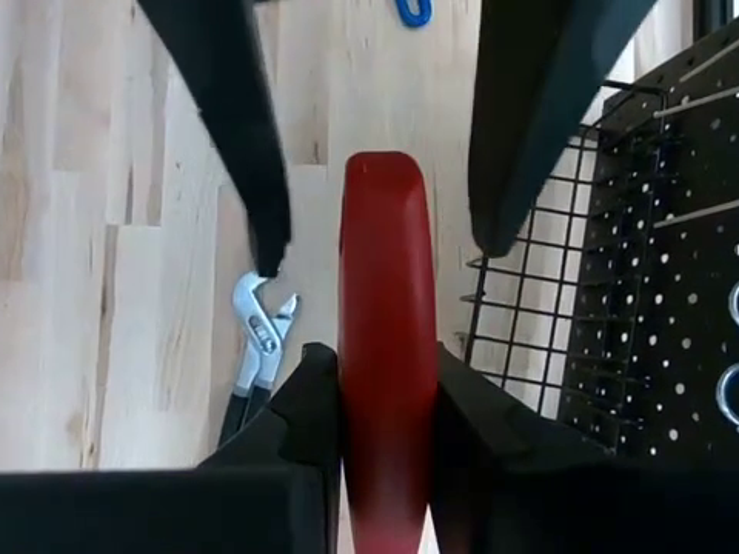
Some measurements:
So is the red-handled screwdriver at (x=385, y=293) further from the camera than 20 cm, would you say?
No

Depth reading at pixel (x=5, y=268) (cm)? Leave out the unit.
36.0

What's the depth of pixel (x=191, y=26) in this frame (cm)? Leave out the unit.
6.6

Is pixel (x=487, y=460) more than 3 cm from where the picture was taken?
Yes

